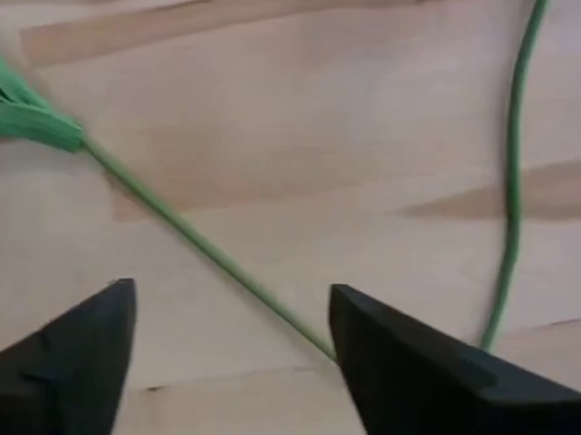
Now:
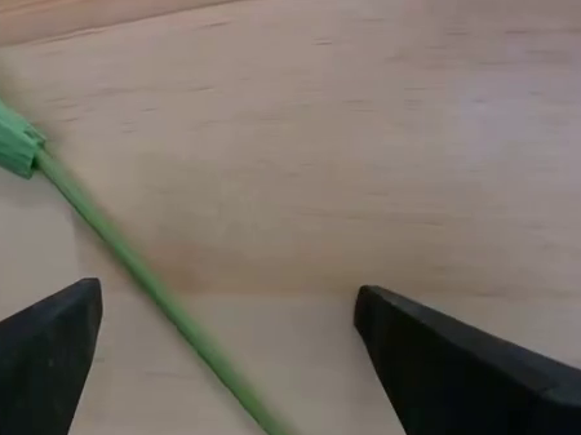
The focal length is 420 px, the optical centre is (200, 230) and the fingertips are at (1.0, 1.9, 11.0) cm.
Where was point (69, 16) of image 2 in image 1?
[87, 43]
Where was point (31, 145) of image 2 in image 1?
[80, 130]
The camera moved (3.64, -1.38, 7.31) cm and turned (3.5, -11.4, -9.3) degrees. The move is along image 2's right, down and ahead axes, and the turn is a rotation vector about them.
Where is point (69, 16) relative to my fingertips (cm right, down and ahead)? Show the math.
Same point in image 1: (87, 43)
Lens distortion: small
With the camera's turn undone = (87, 43) rotated by (-3.5, 11.4, 9.3) degrees = (202, 69)
Disparity in x = 202 - 69 = 133 px
Pixels from centre = 202 - 200 = 2 px
Depth = (focal length * move right - pixels from centre * move ahead) / disparity = (420 * 3.64 - 2 * 7.31) / 133 = (1528.8 - 14.62) / 133 = 1514.18 / 133 = 11.4 cm
Right of the camera = (x - centre x) * depth / focal length = (69 - 200) * 11.4 / 420 = -3.6 cm
Down from the camera = (y - centre y) * depth / focal length = (16 - 230) * 11.4 / 420 = -5.8 cm
Offset = (right, down, depth) - fingertips = (-3.6, -5.8, 11.4) - (1.0, 1.9, 11.0) = (-4.6, -7.7, 0.4) cm
Would closing now pinch that exact spot? no
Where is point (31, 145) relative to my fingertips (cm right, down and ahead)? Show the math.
Same point in image 1: (80, 130)
Lens distortion: small
With the camera's turn undone = (80, 130) rotated by (-3.5, 11.4, 9.3) degrees = (182, 149)
Disparity in x = 182 - 31 = 151 px
Pixels from centre = 182 - 200 = -18 px
Depth = (focal length * move right - pixels from centre * move ahead) / disparity = (420 * 3.64 - (-18) * 7.31) / 151 = (1528.8 - (-131.58)) / 151 = 1660.38 / 151 = 11.0 cm
Right of the camera = (x - centre x) * depth / focal length = (31 - 200) * 11.0 / 420 = -4.4 cm
Down from the camera = (y - centre y) * depth / focal length = (145 - 230) * 11.0 / 420 = -2.2 cm
Offset = (right, down, depth) - fingertips = (-4.4, -2.2, 11.0) - (1.0, 1.9, 11.0) = (-5.4, -4.1, 0.0) cm
Would closing now pinch that exact spot? no
